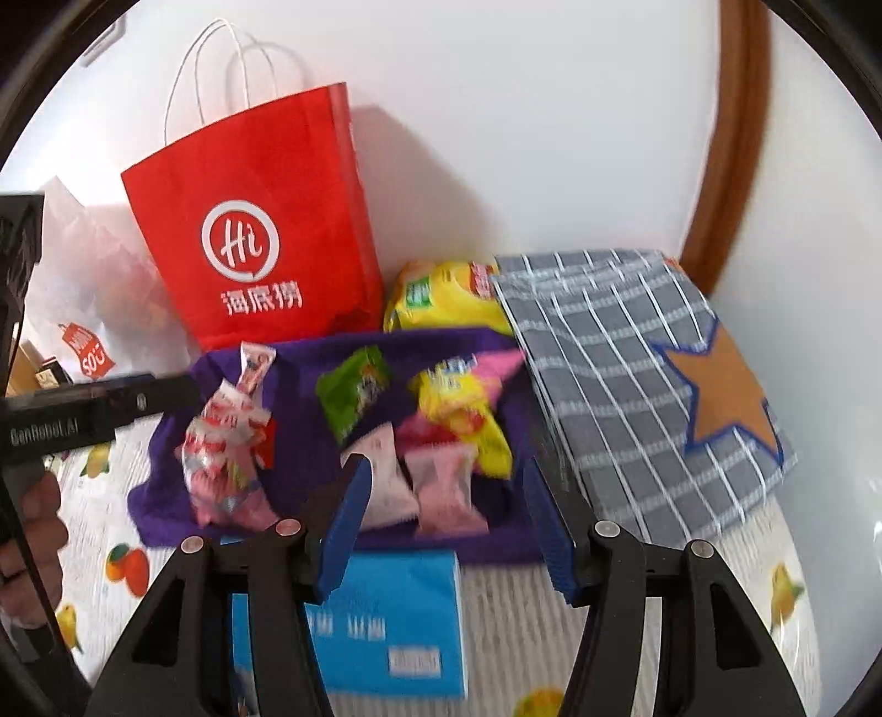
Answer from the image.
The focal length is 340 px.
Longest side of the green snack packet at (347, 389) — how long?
Approx. 0.072 m
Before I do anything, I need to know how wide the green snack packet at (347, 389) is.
Approx. 0.045 m
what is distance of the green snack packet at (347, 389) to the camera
Approx. 0.266 m
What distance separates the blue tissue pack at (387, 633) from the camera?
Approx. 0.132 m
